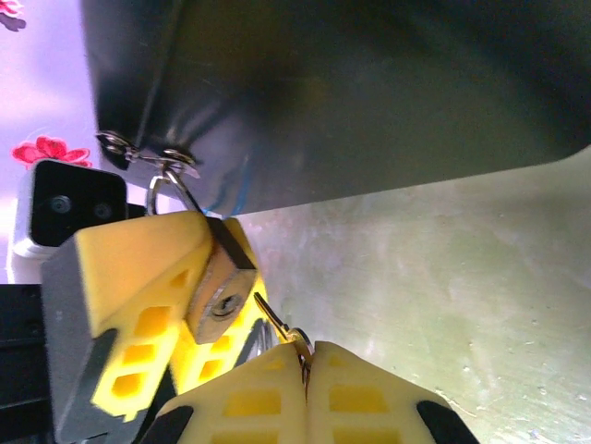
- What's the depth of the padlock seen at (223, 286) in this frame? Report lengths in centimeters. Return JSON.
- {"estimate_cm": 9.8}
- The spot at (375, 230) is how far from the camera? Report lengths in centimeters. Return JSON.
- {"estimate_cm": 17.5}
- What depth does the camera see the spot at (472, 251) at? Report lengths in centimeters. Return JSON.
- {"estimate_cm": 12.7}
